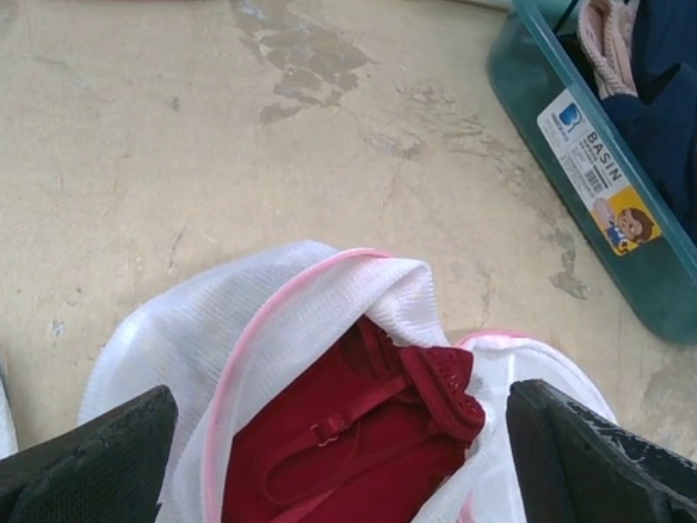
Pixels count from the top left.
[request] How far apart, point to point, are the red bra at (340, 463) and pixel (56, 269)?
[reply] 17.1 cm
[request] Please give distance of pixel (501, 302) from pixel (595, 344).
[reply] 8.3 cm
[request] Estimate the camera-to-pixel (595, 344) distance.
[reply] 42.8 cm
